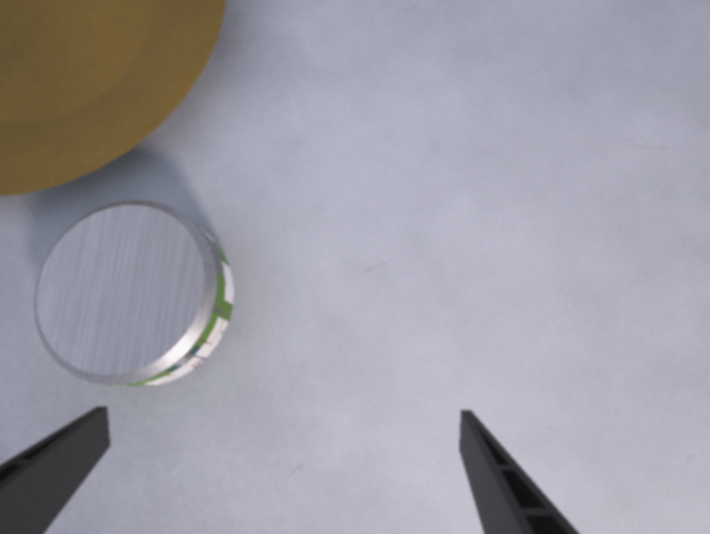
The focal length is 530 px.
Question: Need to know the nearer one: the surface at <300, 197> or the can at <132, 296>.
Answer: The can at <132, 296>

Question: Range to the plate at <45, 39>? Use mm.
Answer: 307 mm

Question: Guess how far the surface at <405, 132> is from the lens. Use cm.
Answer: 28.0 cm

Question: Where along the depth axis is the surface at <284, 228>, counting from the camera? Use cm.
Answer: 27.2 cm

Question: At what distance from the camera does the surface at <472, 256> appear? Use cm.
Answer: 26.1 cm

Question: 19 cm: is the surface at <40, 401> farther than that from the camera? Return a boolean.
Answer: True

